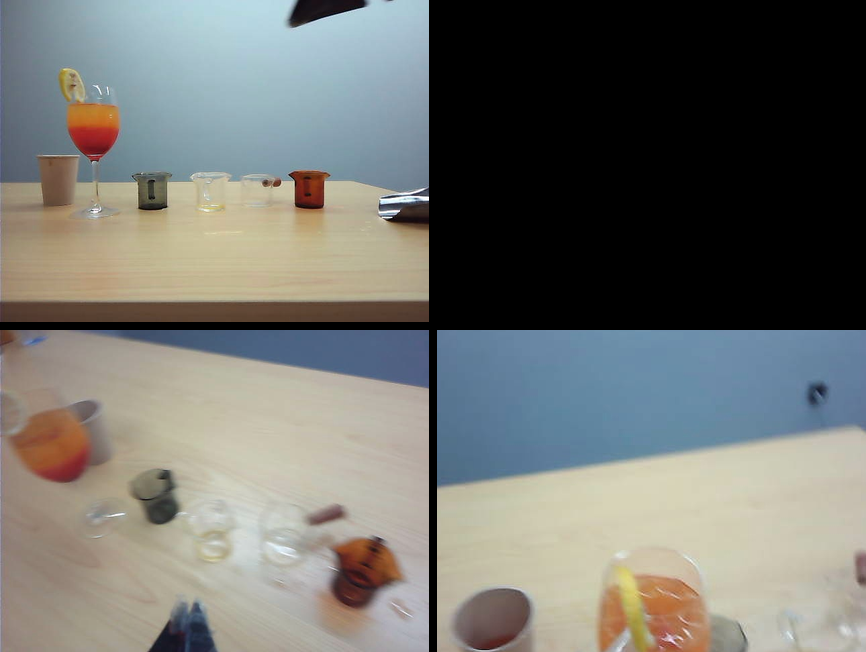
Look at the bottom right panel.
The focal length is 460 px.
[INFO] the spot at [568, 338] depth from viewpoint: 168.1 centimeters
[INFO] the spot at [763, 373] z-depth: 211.2 centimeters
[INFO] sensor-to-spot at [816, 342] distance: 212.7 centimeters
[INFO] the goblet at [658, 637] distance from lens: 27.9 centimeters
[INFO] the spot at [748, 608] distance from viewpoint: 54.2 centimeters
